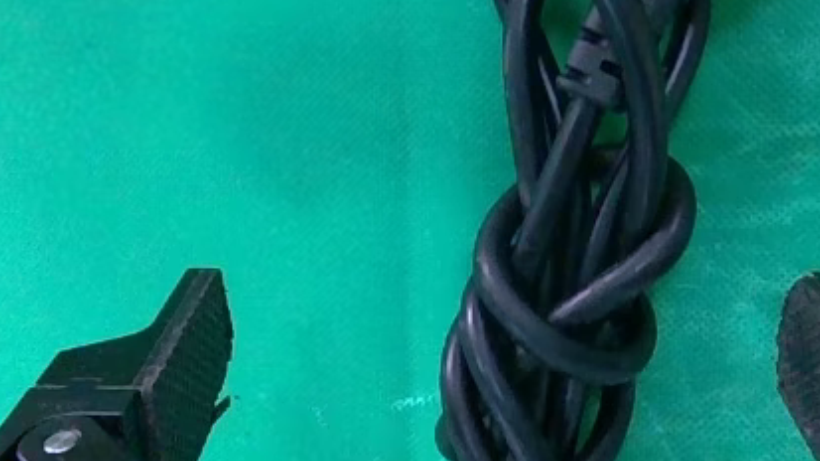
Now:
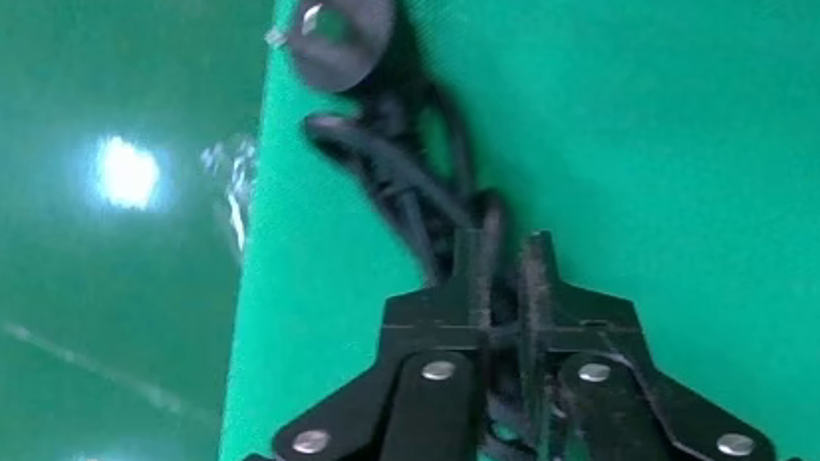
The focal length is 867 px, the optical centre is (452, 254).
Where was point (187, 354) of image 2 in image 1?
out of view
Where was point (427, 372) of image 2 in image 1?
on the gripper
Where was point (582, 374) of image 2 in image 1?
on the gripper
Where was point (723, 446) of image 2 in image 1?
on the gripper
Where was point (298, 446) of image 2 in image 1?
on the gripper
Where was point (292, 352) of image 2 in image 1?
out of view
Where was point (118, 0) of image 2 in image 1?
out of view
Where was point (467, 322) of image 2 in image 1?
on the gripper
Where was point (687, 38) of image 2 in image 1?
out of view
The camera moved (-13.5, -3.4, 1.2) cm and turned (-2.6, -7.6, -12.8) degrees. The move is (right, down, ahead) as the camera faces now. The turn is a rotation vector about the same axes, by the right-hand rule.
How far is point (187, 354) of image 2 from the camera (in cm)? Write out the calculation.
Match in image 1: out of view, so can't triangulate
Depth ≈ 32.8 cm
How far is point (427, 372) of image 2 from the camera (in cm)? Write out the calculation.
Match in image 1: it moves with the camera, so can't triangulate
Depth ≈ 12.4 cm
